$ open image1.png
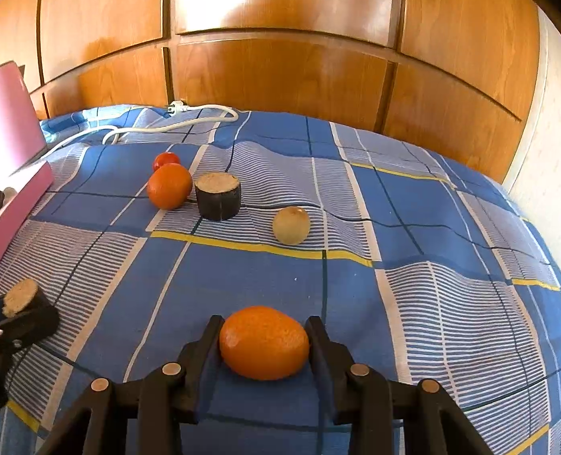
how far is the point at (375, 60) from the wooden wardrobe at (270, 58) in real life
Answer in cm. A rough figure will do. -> 18
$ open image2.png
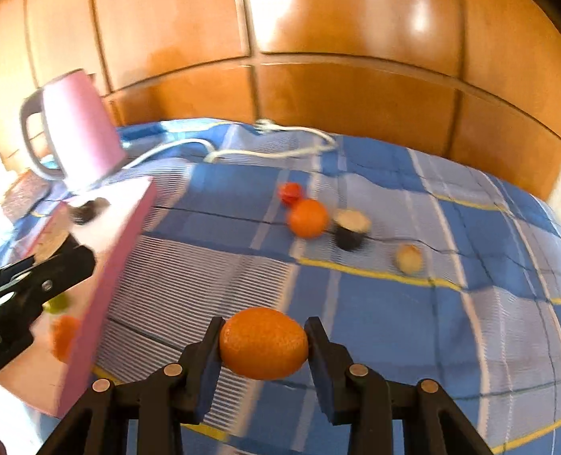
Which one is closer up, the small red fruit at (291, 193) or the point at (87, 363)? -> point at (87, 363)
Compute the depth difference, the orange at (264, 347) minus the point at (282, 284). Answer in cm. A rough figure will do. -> -11
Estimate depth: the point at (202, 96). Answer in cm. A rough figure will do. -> 44
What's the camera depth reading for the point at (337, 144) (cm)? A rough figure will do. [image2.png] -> 39
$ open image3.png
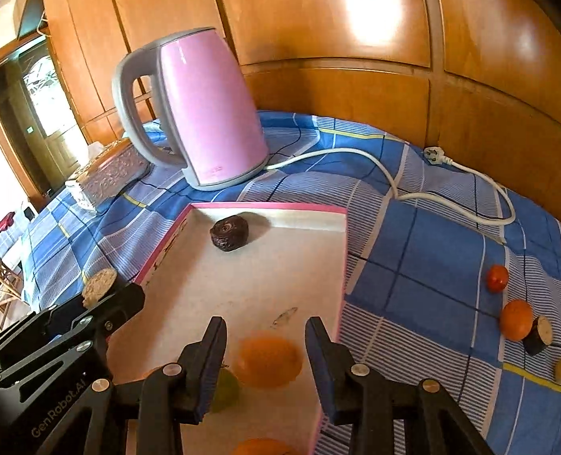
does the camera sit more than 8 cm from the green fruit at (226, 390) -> yes
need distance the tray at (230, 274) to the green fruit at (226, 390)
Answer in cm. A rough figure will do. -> 12
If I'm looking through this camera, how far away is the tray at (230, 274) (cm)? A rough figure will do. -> 23
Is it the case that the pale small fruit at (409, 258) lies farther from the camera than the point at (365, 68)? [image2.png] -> no
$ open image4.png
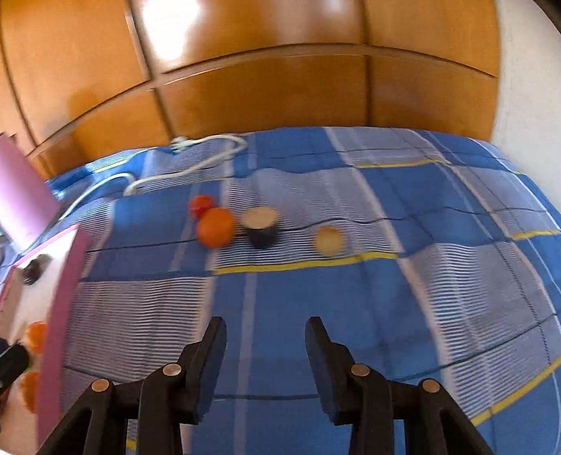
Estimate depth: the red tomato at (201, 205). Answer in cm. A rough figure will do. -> 26
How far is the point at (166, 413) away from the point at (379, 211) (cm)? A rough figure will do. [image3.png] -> 26
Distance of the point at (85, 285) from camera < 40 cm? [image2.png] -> yes
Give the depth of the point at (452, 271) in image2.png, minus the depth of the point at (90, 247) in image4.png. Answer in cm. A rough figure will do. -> -6
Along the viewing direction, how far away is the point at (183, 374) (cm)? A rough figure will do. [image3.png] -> 7
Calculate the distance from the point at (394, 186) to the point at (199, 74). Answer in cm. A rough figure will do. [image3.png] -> 29
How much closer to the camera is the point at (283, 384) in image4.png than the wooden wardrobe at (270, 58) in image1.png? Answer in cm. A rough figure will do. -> 21
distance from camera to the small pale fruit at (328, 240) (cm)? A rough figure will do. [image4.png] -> 20
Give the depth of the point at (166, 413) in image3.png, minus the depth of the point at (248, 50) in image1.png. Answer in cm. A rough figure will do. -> -29
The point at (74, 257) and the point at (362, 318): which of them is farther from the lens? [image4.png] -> point at (74, 257)
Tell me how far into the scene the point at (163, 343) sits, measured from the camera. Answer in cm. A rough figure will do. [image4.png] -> 16
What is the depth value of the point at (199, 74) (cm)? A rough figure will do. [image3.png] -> 25
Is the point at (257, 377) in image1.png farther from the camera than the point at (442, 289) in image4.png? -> no
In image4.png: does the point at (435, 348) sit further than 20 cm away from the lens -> no
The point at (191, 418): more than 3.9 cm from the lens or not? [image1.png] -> yes
